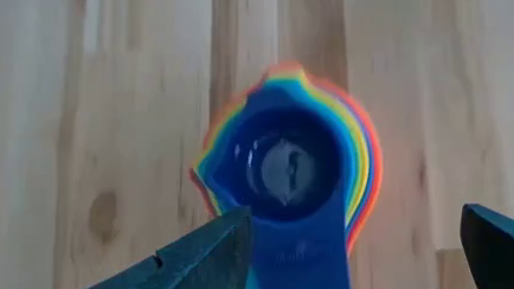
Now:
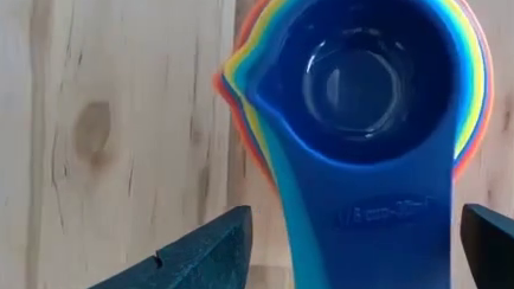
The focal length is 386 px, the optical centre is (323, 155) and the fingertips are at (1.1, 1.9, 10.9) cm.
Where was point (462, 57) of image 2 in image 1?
[347, 147]
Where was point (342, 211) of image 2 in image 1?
[273, 255]
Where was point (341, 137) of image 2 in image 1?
[270, 206]
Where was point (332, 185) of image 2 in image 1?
[264, 239]
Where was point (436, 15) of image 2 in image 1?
[327, 122]
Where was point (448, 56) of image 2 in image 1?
[337, 147]
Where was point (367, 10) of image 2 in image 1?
[284, 120]
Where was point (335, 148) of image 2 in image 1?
[266, 213]
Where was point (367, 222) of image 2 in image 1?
[291, 262]
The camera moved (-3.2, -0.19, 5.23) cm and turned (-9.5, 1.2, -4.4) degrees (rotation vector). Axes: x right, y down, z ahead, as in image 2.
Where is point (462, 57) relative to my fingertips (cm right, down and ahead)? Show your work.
In image 1: (347, 147)
Lens distortion: small
Corrected for the turn = (347, 147) rotated by (9.5, -1.2, 4.4) degrees = (342, 84)
Parallax in x = 342 - 462 = -120 px
Pixels from centre = 342 - 323 = 19 px
Depth = (focal length * move right - pixels from centre * move ahead) / parallax = (386 * (-3.2) - 19 * 5.23) / (-120) = (-1235.2 - 99.37) / (-120) = -1334.57 / (-120) = 11.1 cm
Right of the camera = (x - centre x) * depth / focal length = (462 - 323) * 11.1 / 386 = 4.0 cm
Down from the camera = (y - centre y) * depth / focal length = (57 - 155) * 11.1 / 386 = -2.8 cm
From the fingertips = (right, down, depth) - fingertips = (4.0, -2.8, 11.1) - (1.1, 1.9, 10.9) = (2.9, -4.7, 0.2) cm
Between the fingers? no
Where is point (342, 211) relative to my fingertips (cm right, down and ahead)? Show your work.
In image 1: (273, 255)
Lens distortion: small
Corrected for the turn = (273, 255) rotated by (9.5, -1.2, 4.4) degrees = (261, 185)
Parallax in x = 261 - 342 = -81 px
Pixels from centre = 261 - 323 = -62 px
Depth = (focal length * move right - pixels from centre * move ahead) / parallax = (386 * (-3.2) - (-62) * 5.23) / (-81) = (-1235.2 - (-324.26)) / (-81) = -910.94 / (-81) = 11.2 cm
Right of the camera = (x - centre x) * depth / focal length = (342 - 323) * 11.2 / 386 = 0.6 cm
Down from the camera = (y - centre y) * depth / focal length = (211 - 155) * 11.2 / 386 = 1.6 cm
From the fingertips = (right, down, depth) - fingertips = (0.6, 1.6, 11.2) - (1.1, 1.9, 10.9) = (-0.5, -0.3, 0.3) cm
Between the fingers? yes
